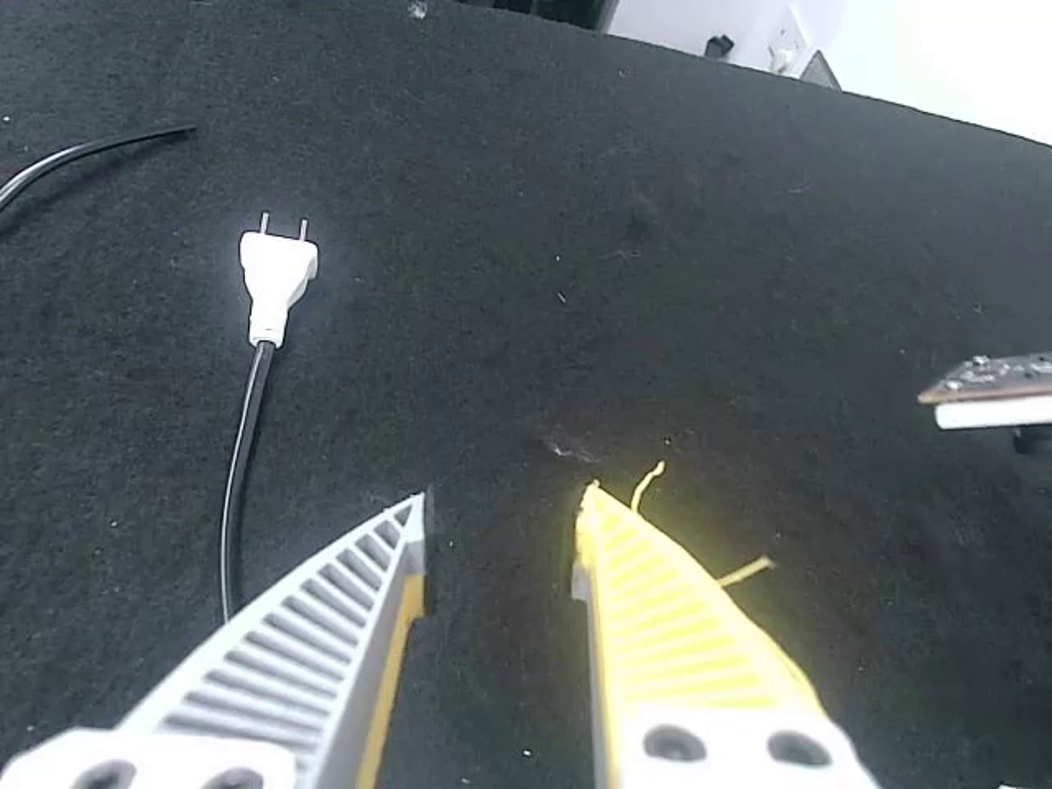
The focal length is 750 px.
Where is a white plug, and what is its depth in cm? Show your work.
Pixel: (280, 263)
Endpoints: (245, 279), (309, 279)
Size in pixels = 309 - 245 = 64 px
Actual size ≈ 1.9 cm
Depth = focal length * actual size / size in pixels = 750 * 1.9 / 64 = 22.3 cm
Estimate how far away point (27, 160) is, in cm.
25.3
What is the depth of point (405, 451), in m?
0.22
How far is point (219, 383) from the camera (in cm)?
21.6
